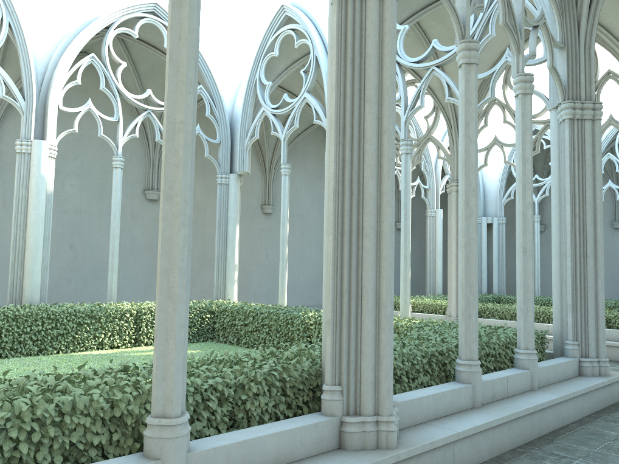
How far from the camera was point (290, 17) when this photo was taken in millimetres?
12809

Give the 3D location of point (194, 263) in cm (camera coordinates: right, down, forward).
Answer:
(-377, 102, 1773)

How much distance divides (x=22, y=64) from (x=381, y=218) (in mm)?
9345

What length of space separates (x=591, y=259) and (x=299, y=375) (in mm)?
4863

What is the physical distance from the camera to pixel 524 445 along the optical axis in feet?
17.3

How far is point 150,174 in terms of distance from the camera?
54.6ft

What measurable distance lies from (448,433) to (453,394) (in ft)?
2.24

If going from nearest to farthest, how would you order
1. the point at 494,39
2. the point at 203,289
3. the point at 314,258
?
the point at 494,39
the point at 203,289
the point at 314,258

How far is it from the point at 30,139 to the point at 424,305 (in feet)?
34.5

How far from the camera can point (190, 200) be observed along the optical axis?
127 inches

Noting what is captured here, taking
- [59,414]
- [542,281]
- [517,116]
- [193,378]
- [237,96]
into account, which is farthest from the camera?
[542,281]

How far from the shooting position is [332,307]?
406cm

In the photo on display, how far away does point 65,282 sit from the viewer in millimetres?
14890

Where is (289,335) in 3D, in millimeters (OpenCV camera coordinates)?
(-367, 1919, 10014)

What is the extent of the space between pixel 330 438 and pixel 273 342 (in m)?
6.58

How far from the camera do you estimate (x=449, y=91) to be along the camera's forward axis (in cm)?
913

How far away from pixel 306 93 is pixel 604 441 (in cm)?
862

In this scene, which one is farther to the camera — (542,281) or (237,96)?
(542,281)

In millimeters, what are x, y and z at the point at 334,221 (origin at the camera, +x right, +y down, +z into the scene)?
(192, -79, 4112)

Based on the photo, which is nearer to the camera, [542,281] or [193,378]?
[193,378]

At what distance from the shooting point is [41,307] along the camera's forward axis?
10.1 metres

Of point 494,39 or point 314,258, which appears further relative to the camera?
point 314,258

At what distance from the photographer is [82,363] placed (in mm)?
8809
